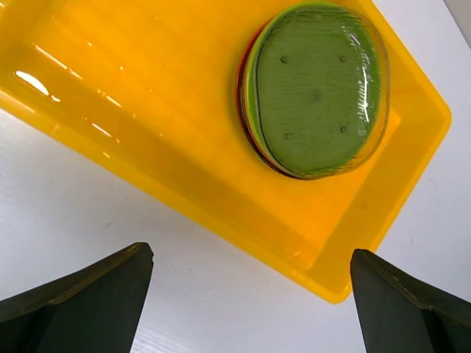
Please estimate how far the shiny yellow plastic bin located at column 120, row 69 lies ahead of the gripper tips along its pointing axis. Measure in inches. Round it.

8

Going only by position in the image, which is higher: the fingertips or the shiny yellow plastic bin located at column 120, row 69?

the shiny yellow plastic bin located at column 120, row 69

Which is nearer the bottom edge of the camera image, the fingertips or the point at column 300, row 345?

the point at column 300, row 345

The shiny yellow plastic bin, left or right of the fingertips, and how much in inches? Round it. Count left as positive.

4

